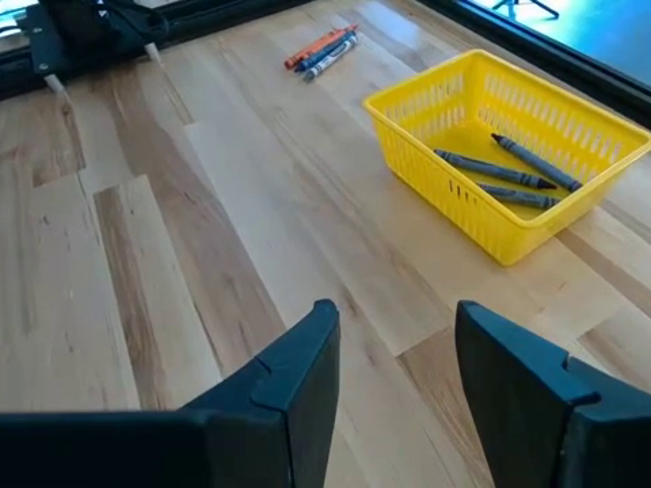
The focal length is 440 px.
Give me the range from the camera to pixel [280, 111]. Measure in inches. About 16.2 inches.
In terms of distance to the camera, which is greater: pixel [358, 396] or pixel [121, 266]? Pixel [121, 266], it's more distant.
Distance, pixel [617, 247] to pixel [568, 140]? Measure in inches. I'd say 3.1 inches.
